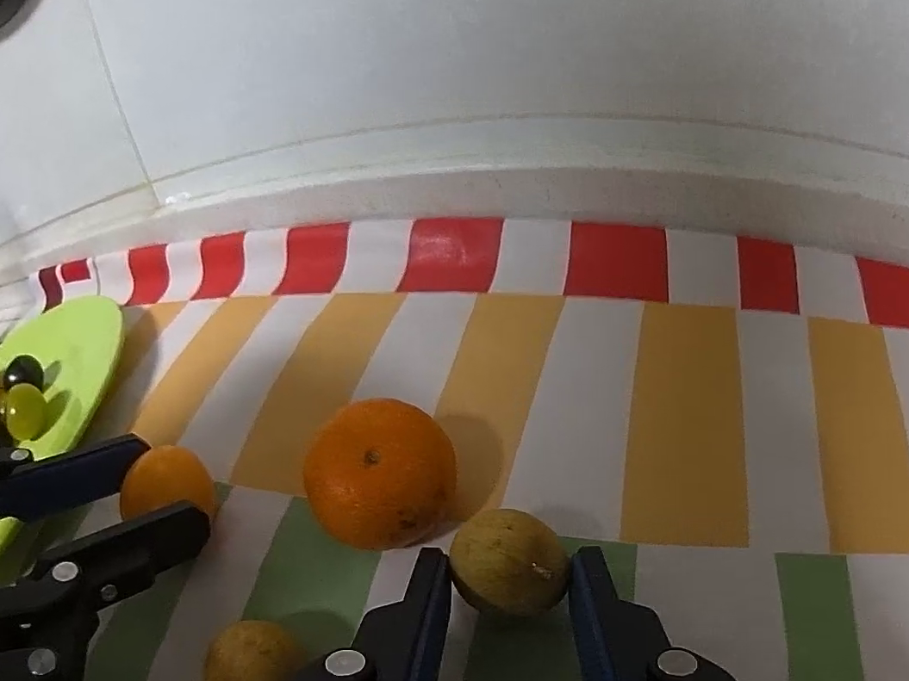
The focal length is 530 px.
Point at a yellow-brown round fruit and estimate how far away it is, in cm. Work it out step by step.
Position in the image: (508, 560)
Endpoints: (508, 510), (508, 615)
Size in pixels = 615 - 510 = 105 px
Actual size ≈ 2.3 cm
Distance = focal length * actual size / size in pixels = 530 * 2.3 / 105 = 11.6 cm
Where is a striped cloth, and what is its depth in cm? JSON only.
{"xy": [872, 479], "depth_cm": 14.2}
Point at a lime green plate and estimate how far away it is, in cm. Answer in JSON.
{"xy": [77, 338], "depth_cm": 23.2}
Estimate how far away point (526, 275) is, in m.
0.23
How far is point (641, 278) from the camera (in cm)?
21.4
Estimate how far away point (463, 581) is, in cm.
11.2
